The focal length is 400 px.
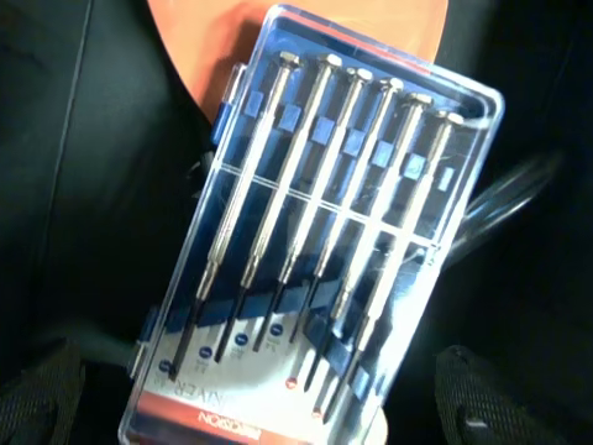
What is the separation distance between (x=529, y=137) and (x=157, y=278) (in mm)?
154

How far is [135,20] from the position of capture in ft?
0.462

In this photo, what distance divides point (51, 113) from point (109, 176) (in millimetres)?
29

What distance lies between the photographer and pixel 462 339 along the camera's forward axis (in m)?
0.168

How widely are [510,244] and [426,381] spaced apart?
6.5 cm

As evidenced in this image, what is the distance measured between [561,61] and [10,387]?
19.7 cm

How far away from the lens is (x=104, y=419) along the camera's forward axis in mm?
139

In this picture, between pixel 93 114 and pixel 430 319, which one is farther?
pixel 430 319

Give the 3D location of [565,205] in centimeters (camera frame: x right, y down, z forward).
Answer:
(9.2, -0.6, 14.5)

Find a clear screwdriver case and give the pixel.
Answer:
(320,235)

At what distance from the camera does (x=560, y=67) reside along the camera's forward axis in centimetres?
15.9

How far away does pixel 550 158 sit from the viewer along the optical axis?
14.8cm

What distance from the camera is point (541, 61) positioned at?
158mm

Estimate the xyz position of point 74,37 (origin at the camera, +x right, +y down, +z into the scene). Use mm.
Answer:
(-79, -66, 135)

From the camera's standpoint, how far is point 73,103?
141 mm

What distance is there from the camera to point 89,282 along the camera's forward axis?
0.497ft

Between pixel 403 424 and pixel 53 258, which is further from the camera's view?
pixel 403 424
